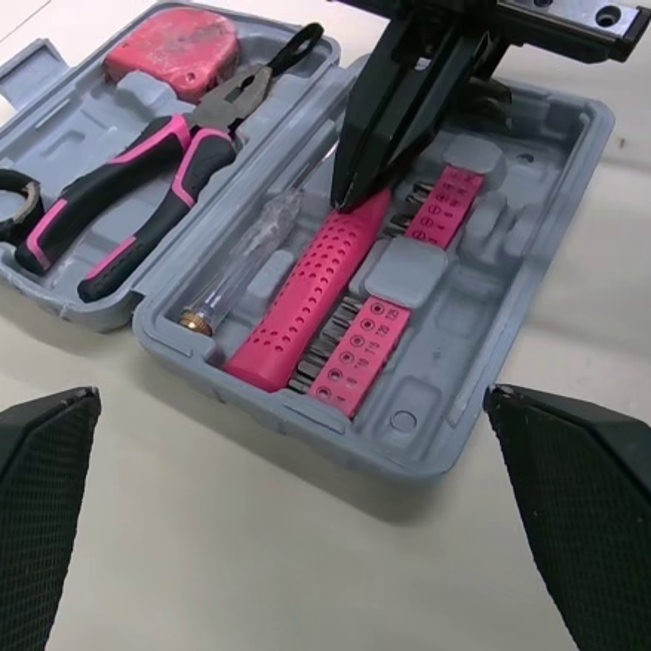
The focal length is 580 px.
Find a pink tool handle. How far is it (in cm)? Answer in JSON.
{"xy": [266, 359], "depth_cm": 18.8}
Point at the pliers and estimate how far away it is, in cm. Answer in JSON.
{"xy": [196, 140], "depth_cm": 25.7}
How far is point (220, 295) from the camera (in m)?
0.21
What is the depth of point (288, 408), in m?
0.18
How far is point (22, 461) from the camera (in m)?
0.07
